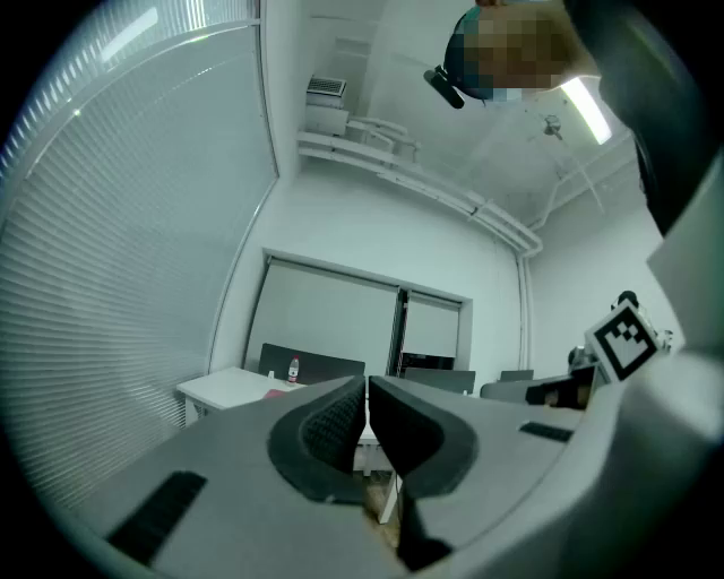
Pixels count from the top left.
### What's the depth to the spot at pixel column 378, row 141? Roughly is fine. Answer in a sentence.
The spot at pixel column 378, row 141 sits 5ft from the camera.

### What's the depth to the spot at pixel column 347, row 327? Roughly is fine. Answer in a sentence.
The spot at pixel column 347, row 327 sits 5ft from the camera.

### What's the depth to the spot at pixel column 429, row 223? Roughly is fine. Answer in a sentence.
The spot at pixel column 429, row 223 sits 6ft from the camera.

